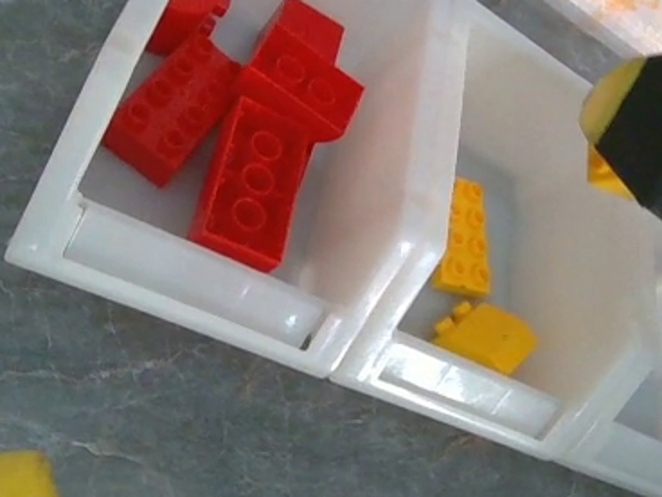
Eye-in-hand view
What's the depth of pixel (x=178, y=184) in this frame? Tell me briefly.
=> Seen from the camera, pixel (x=178, y=184) lies at a depth of 297 mm.
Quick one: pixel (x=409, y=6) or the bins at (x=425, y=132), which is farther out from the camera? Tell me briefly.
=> Looking at the bins at (x=425, y=132) and pixel (x=409, y=6), the one further back is pixel (x=409, y=6).
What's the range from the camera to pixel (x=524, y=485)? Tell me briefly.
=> In camera coordinates, pixel (x=524, y=485) has a depth of 339 mm.
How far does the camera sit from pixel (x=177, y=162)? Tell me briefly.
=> Pixel (x=177, y=162) is at a depth of 281 mm.
